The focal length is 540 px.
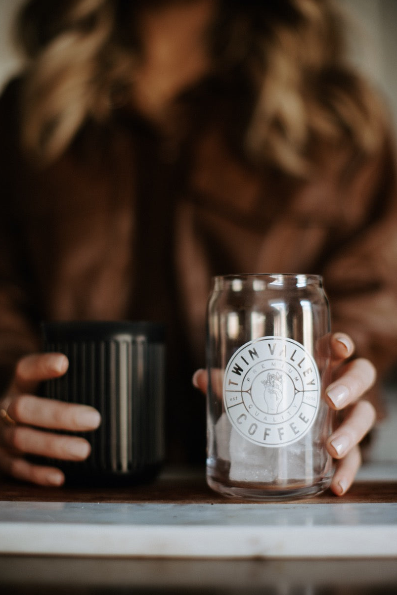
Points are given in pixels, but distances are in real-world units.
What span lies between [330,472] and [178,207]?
21.6 inches

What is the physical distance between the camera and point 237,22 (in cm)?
94

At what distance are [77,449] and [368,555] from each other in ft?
0.83

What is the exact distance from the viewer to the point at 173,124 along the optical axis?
912 mm

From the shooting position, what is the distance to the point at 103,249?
904mm

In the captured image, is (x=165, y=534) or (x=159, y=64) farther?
(x=159, y=64)

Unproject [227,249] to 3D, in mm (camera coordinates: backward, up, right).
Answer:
(-892, 80, 48)

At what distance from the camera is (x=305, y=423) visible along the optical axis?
1.34 feet

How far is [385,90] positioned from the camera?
92 centimetres

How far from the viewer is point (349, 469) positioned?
0.48 meters

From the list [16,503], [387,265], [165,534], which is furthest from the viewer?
[387,265]

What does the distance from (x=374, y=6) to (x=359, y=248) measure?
43cm

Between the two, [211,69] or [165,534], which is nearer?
[165,534]

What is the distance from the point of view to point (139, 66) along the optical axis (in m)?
0.95

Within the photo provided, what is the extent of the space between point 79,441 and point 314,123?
27.1 inches

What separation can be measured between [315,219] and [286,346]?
1.74 ft

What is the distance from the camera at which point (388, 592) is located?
0.33 metres

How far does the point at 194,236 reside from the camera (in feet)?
2.93

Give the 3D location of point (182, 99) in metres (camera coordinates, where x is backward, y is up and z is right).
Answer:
(-0.92, 0.34, -0.03)

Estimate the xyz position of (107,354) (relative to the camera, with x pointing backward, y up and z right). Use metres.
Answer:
(-0.49, -0.05, -0.08)

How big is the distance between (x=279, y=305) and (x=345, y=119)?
2.03 feet

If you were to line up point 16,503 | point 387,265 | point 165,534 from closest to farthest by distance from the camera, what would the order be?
1. point 165,534
2. point 16,503
3. point 387,265
